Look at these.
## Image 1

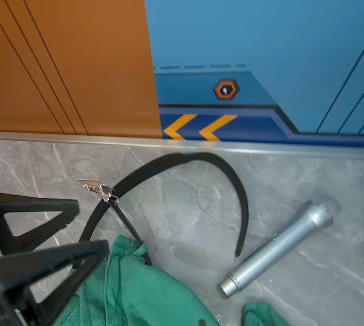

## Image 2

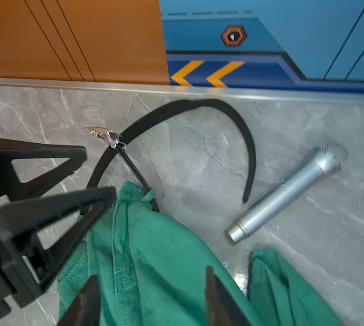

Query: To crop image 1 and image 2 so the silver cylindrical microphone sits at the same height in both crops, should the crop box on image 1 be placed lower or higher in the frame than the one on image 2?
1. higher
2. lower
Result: 2. lower
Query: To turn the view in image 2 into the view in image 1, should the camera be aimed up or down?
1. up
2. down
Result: 1. up
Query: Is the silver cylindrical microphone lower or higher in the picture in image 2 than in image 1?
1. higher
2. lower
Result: 1. higher
